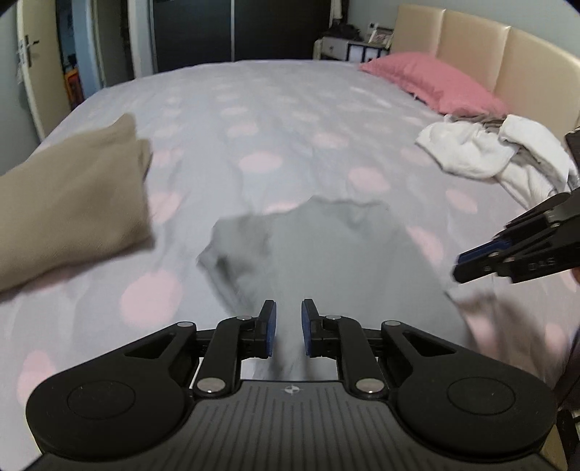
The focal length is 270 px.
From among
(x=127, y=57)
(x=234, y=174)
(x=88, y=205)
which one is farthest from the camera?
(x=127, y=57)

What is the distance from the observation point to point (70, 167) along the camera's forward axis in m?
0.297

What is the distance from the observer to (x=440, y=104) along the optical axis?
844 mm

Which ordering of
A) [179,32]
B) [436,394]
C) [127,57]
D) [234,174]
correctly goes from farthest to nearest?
[127,57], [179,32], [234,174], [436,394]

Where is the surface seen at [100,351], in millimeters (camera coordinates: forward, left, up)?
(202, 191, -111)

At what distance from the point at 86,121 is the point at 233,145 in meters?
0.688

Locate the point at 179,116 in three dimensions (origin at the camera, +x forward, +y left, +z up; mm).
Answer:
(613, 294, 328)

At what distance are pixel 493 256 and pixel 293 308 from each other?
185 millimetres

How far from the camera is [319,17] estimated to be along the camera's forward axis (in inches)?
74.59

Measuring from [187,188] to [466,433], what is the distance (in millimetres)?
417

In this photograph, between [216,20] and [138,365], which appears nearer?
[138,365]

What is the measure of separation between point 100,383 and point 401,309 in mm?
257

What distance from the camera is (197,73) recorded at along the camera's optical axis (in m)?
1.042

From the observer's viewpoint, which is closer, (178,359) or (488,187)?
(178,359)

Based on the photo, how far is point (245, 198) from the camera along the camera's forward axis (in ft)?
1.219

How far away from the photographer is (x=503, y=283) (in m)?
0.284

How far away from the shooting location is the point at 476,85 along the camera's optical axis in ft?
2.784

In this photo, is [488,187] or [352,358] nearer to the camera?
[352,358]

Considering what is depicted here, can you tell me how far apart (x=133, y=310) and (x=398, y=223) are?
0.335 meters

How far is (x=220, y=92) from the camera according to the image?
775 mm

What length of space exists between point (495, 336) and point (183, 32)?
2706 mm

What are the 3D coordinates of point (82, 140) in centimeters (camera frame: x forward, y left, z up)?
(34.5, 37.3, 17.9)

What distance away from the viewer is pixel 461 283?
0.703 feet
